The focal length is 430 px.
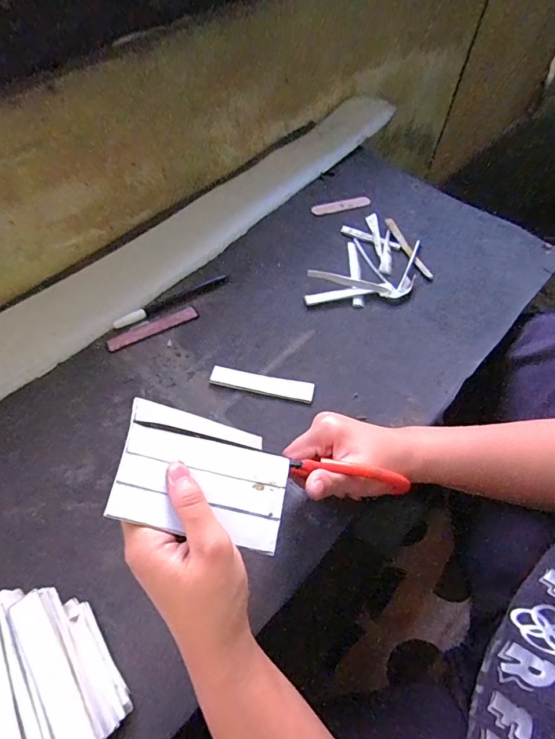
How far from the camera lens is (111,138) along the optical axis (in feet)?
1.592

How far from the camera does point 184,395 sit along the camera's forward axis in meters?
0.436

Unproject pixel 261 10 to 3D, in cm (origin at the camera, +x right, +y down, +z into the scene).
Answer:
(-2.1, -45.0, 55.4)

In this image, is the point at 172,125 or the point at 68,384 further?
the point at 172,125

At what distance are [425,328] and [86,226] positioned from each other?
1.388 ft

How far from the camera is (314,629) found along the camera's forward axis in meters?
0.489

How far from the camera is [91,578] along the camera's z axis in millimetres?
337

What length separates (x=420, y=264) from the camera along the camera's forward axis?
0.546m

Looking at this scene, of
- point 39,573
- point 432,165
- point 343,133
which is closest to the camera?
point 39,573

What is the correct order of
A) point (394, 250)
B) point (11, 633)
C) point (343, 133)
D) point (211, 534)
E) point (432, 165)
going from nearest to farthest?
point (211, 534)
point (11, 633)
point (394, 250)
point (343, 133)
point (432, 165)

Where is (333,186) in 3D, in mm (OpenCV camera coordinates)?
(79, -260, 624)

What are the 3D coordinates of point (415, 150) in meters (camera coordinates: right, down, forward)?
(0.362, -0.576, 1.160)

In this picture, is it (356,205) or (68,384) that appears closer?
(68,384)

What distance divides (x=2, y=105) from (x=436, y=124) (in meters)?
0.990

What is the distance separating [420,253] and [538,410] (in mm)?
233

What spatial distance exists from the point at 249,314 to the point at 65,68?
0.298 metres

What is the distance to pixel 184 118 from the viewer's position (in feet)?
1.802

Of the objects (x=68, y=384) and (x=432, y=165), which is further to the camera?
(x=432, y=165)

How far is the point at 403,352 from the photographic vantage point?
474 millimetres

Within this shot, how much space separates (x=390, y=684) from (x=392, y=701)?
0.59 inches

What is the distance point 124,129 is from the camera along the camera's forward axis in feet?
1.621

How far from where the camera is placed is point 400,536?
537 millimetres

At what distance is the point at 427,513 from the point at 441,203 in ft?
1.399
